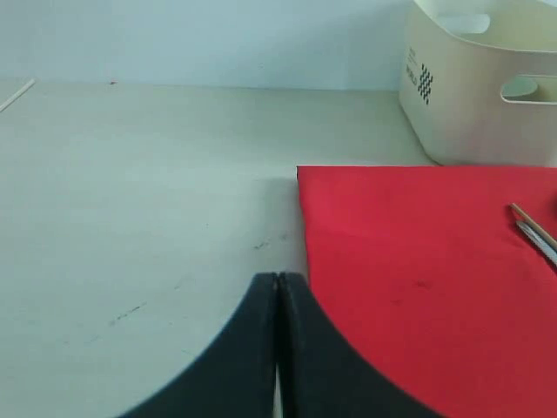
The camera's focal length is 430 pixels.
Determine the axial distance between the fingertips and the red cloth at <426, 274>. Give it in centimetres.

around 19.7 centimeters

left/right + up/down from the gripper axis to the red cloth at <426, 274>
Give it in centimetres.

right by 11.8 centimeters, then down by 11.2 centimeters

